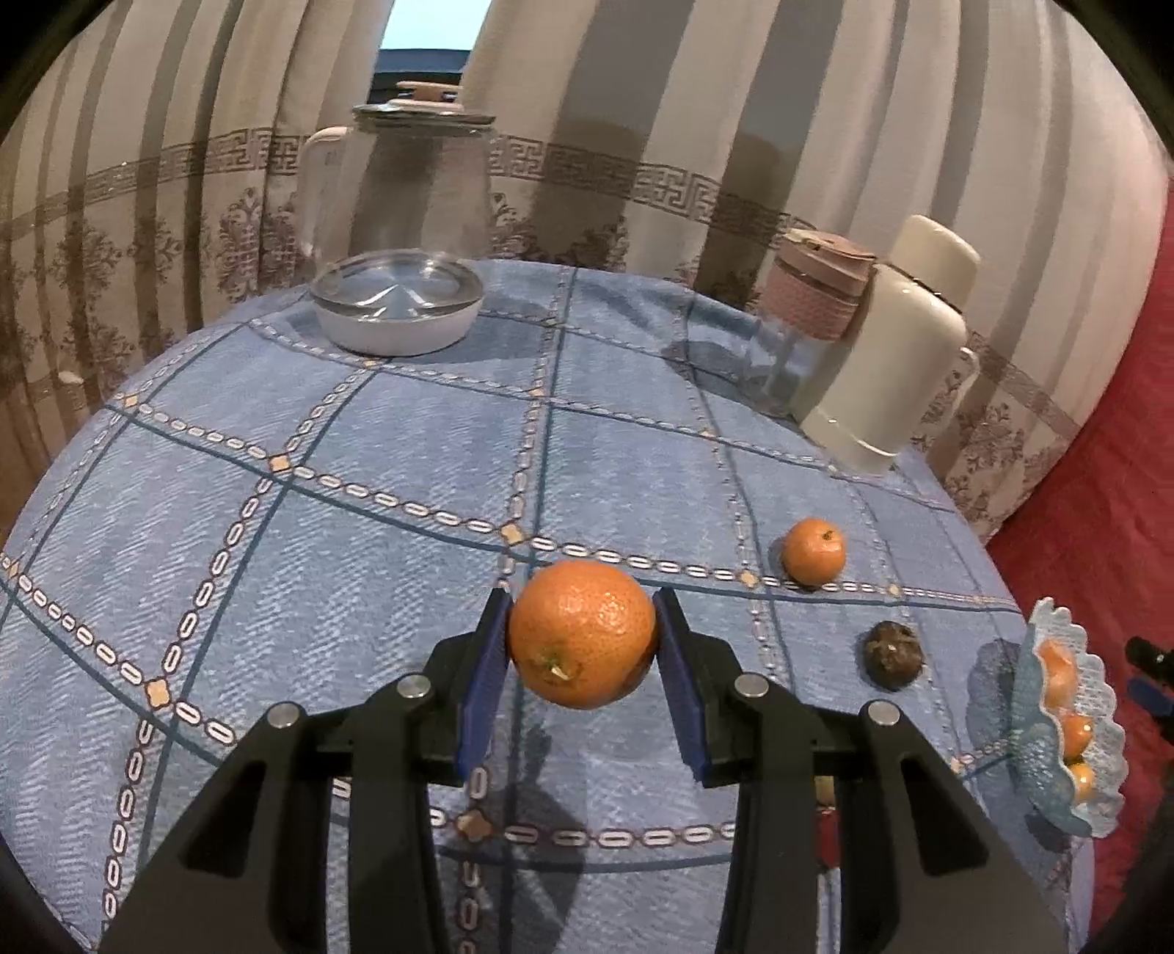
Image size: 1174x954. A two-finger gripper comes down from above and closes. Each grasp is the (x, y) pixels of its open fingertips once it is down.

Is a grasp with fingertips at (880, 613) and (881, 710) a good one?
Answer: Yes

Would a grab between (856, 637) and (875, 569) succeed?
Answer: No

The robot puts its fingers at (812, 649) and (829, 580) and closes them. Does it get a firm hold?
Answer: No

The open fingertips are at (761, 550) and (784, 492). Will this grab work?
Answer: No

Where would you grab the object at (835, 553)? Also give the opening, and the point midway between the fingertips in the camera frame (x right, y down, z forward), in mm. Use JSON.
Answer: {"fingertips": [[749, 521], [858, 606]], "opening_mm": 86, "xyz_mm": [131, 47, 238]}

